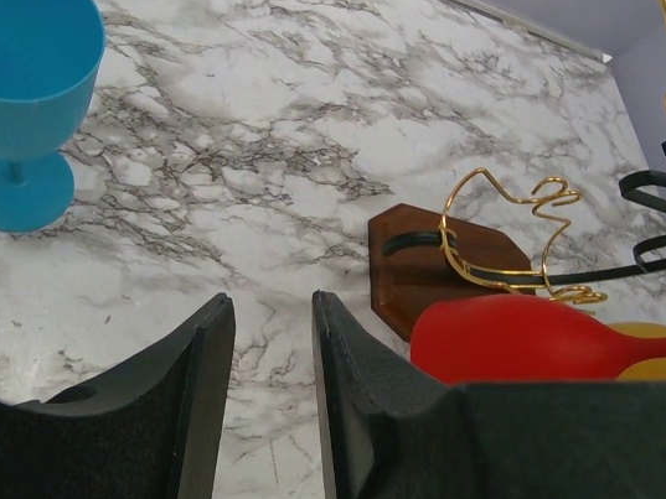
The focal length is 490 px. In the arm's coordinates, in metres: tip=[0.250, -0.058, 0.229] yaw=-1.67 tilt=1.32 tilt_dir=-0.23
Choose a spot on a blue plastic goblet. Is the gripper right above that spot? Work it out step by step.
Blue plastic goblet: at (0, 31)
Where the gripper would land: (139, 386)
Error right in the picture ~ -0.111 m
Error up in the picture ~ 0.156 m
Picture right, in the arm's axes = (cos(yaw), sin(yaw)) = (cos(-1.67), sin(-1.67)) = (-0.099, -0.995)
Picture up, in the arm's axes = (-sin(yaw), cos(yaw)) = (0.995, -0.099)
Move = error right * picture right + error up * picture up = -0.111 * (-0.099, -0.995) + 0.156 * (0.995, -0.099) = (0.166, 0.095) m
Target = tip + move = (0.250, -0.058) + (0.166, 0.095) = (0.416, 0.037) m
Length of the move = sqrt(0.166**2 + 0.095**2) = 0.191 m
Lined up (within 0.02 m)? 0.191 >= 0.02, so no
